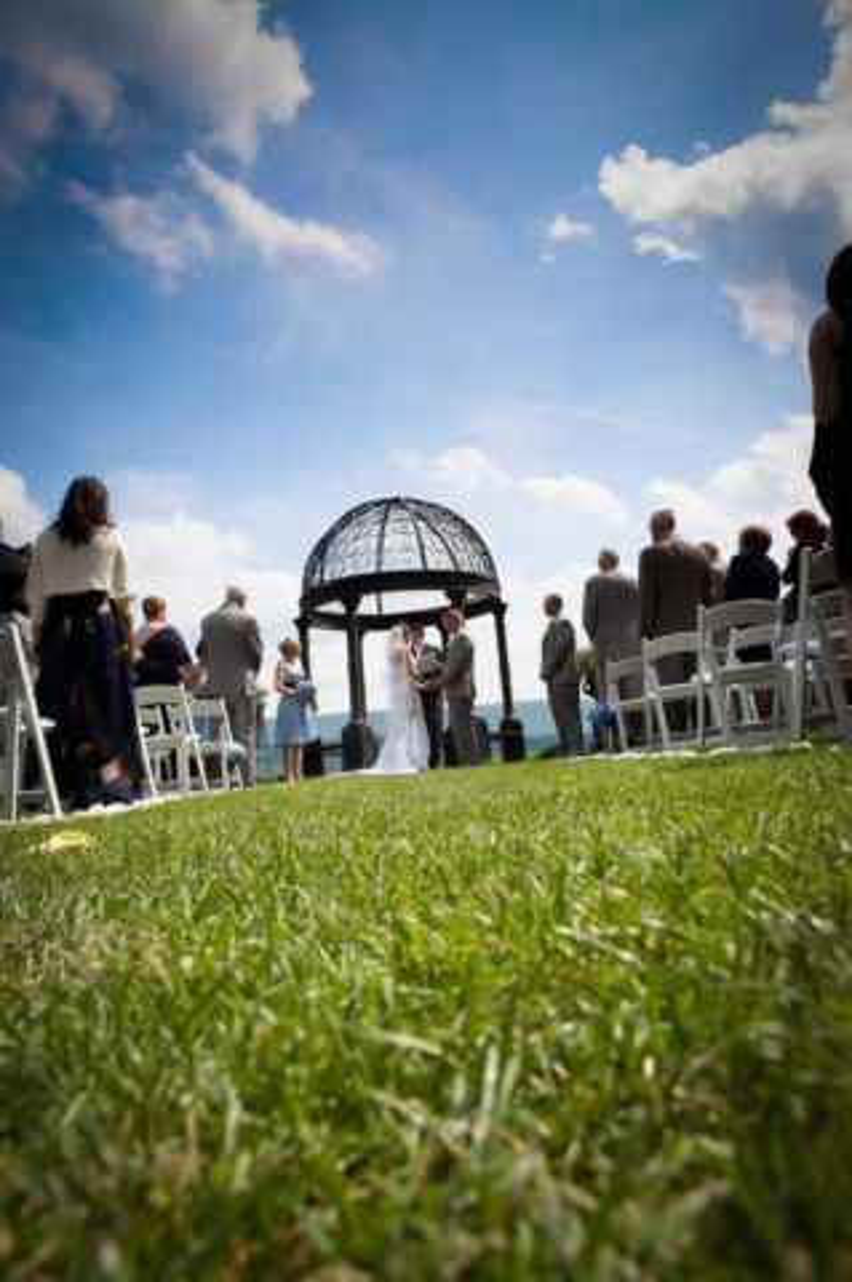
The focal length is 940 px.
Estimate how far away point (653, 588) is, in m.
6.492
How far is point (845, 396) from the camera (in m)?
3.536
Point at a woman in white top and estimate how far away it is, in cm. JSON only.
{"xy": [86, 647], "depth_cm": 466.6}
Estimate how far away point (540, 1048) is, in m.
1.607
